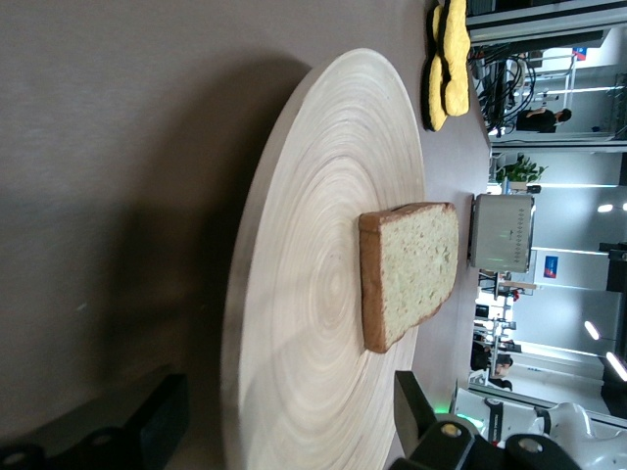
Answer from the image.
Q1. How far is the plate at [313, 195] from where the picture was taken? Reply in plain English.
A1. Roughly 0.216 meters from the viewpoint.

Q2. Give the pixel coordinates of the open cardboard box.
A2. I can't tell, because I don't see any open cardboard box.

